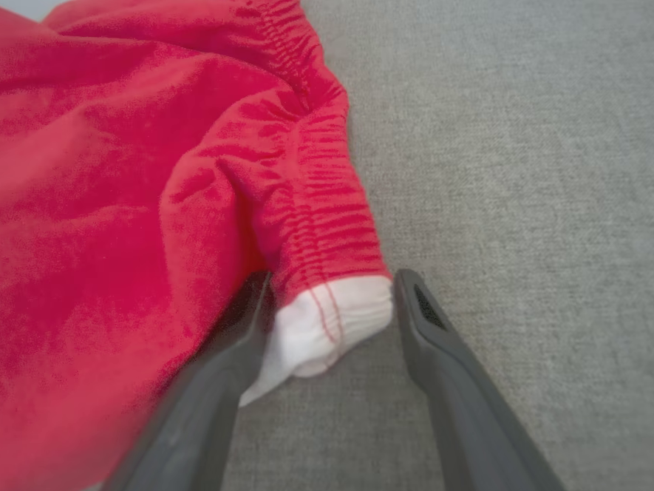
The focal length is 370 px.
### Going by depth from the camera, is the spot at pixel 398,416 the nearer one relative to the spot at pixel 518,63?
yes

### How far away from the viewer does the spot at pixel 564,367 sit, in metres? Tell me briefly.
Around 0.078 metres.

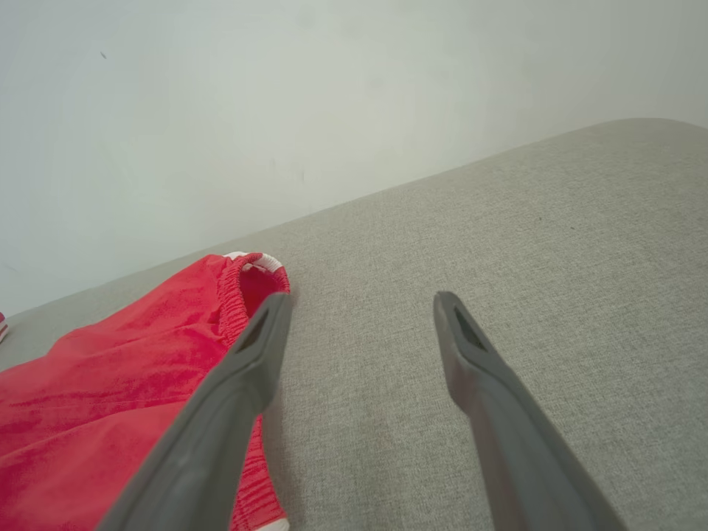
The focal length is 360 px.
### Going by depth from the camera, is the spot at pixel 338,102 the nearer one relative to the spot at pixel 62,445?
no

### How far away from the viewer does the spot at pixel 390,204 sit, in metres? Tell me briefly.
Around 0.364 metres.

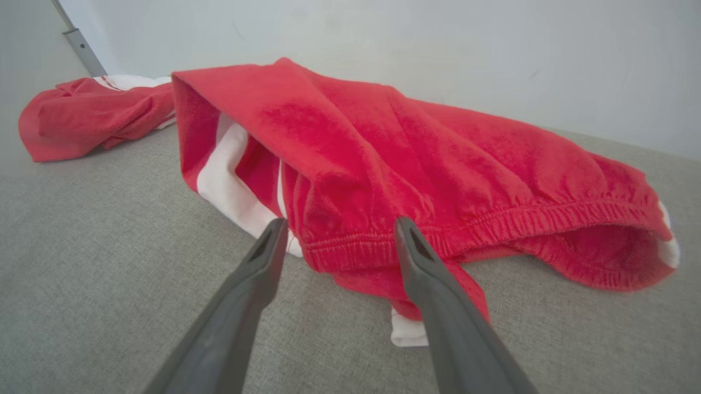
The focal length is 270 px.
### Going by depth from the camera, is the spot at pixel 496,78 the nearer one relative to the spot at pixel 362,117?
no

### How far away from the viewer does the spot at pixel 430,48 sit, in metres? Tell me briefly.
Around 0.400 metres.

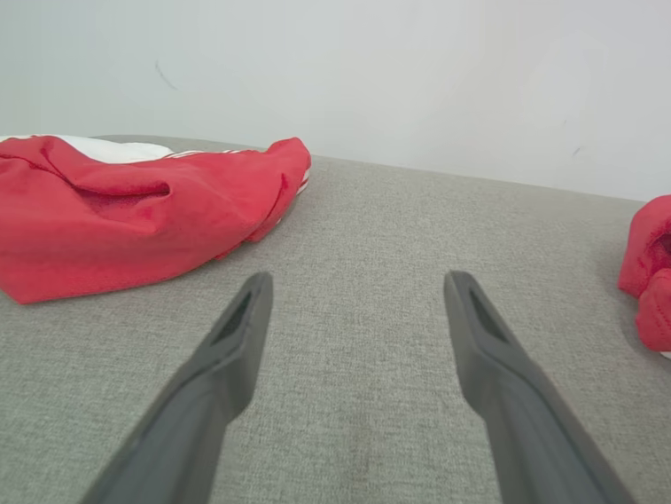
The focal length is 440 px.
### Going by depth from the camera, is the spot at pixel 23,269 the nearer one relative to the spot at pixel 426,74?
yes

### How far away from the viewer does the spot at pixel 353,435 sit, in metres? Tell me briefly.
Around 0.174 metres.

